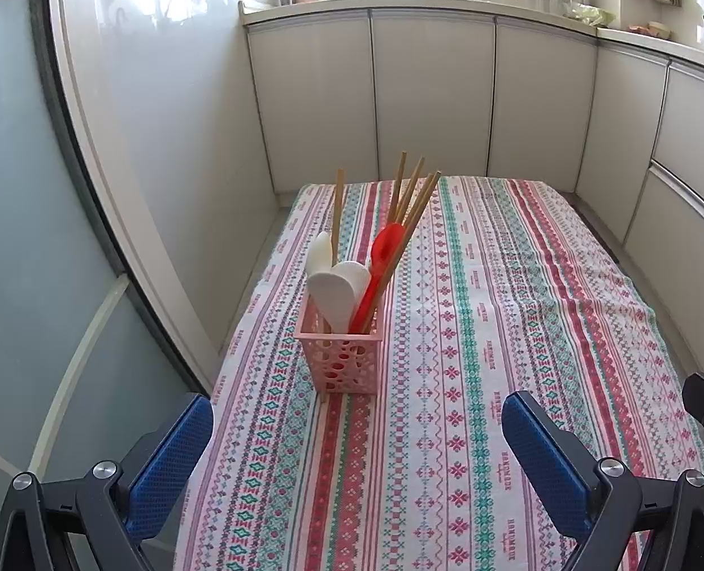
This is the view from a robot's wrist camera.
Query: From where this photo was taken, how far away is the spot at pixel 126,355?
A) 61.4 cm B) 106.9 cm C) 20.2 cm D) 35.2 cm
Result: D) 35.2 cm
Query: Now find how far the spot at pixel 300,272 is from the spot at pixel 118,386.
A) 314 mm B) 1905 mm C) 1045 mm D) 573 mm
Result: A) 314 mm
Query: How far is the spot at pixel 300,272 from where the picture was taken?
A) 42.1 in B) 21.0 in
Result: B) 21.0 in
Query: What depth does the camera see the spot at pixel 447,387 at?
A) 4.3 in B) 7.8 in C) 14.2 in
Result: C) 14.2 in
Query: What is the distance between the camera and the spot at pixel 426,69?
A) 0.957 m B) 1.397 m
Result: A) 0.957 m
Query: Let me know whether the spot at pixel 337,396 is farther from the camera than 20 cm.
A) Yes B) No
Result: A) Yes
